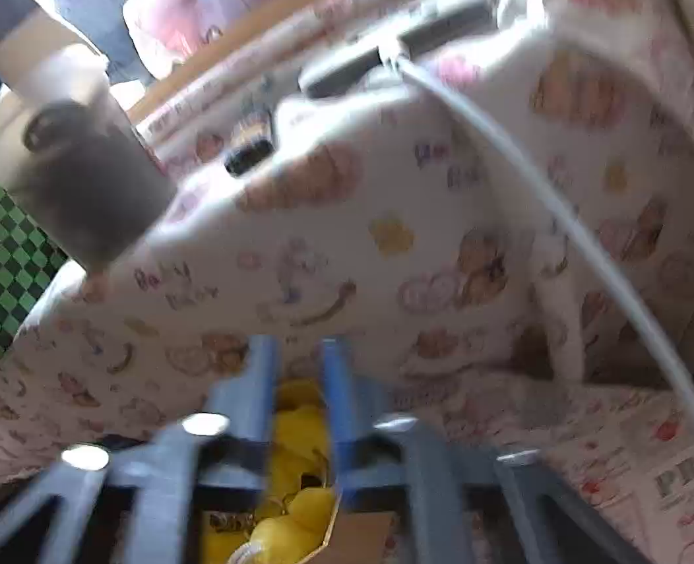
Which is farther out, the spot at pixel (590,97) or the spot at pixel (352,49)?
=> The spot at pixel (352,49).
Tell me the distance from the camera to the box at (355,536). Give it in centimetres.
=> 13.7 cm.
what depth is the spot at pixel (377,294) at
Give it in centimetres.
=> 17.2 cm.
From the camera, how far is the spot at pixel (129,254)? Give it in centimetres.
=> 17.4 cm.
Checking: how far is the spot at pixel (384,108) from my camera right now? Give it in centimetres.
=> 13.1 cm.
